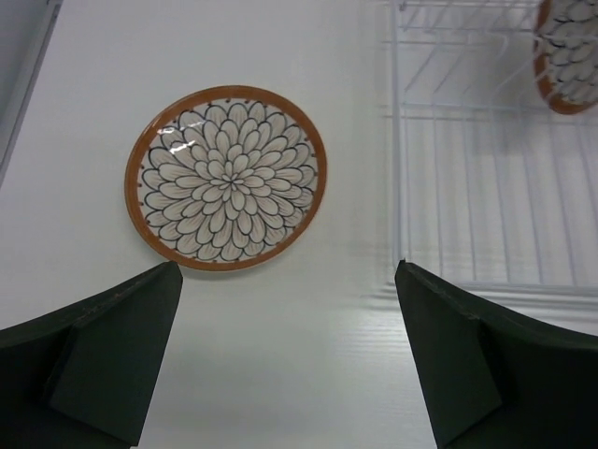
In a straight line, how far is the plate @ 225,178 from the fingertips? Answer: Approximately 0.263m.
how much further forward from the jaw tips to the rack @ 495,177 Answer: 0.206m in the pointing direction.
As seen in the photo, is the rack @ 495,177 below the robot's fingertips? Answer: No.
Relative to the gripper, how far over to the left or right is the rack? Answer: 0.215m to the right, roughly.
